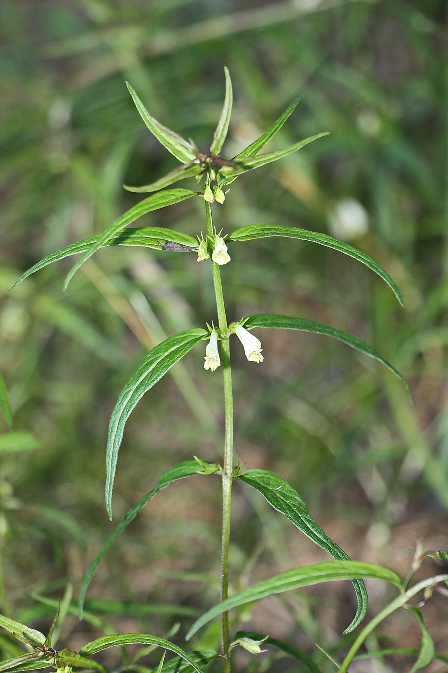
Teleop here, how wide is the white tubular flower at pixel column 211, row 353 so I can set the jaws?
0.4cm
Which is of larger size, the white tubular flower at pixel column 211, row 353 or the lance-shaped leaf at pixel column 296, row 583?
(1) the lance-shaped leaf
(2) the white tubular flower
1
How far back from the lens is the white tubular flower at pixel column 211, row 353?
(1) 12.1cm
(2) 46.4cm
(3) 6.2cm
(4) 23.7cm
4
